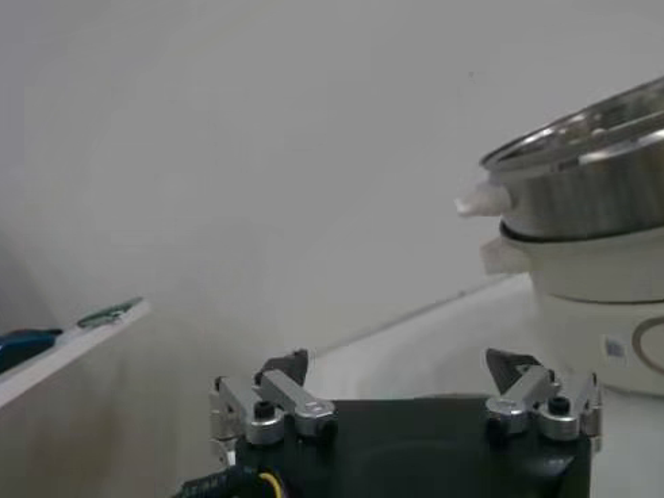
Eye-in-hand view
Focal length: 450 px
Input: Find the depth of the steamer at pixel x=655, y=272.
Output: About 29.3 cm.
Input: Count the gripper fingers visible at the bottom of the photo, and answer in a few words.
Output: Two gripper fingers.
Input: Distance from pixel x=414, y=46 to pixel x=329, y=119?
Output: About 16.9 cm.
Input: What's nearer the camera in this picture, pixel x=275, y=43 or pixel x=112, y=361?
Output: Pixel x=275, y=43.
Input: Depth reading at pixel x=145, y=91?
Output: About 72.7 cm.
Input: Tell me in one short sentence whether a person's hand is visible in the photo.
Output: No, there is no person's hand in view.
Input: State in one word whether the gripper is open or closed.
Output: Open
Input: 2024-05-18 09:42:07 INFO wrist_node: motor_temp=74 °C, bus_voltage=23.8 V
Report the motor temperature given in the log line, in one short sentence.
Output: The motor temperature is 74 °C.
